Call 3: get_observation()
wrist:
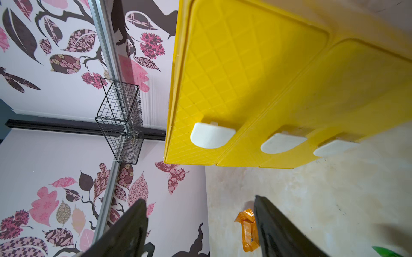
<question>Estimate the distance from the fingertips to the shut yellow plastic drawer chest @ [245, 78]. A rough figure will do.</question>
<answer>about 3 inches</answer>
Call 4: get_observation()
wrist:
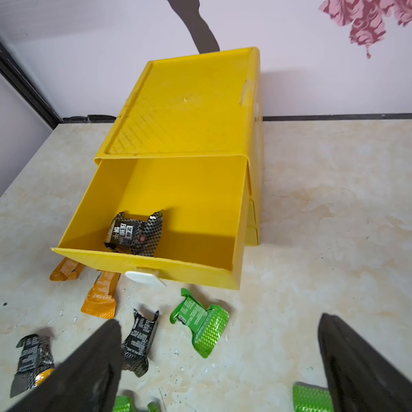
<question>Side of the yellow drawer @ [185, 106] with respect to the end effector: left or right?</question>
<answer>left</answer>
